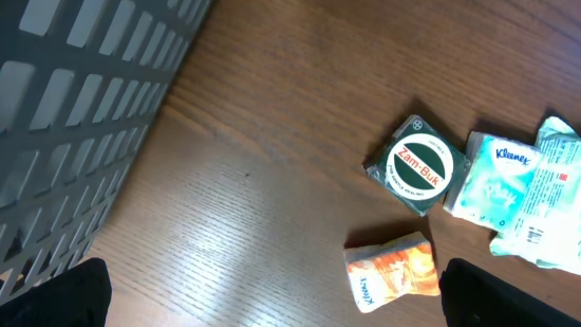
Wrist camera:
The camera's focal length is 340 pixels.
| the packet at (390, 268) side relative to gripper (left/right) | right |
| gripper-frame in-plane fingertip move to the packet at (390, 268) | 4.0 inches to the right, 5.4 inches down |
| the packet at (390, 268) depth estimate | 11.3 inches |
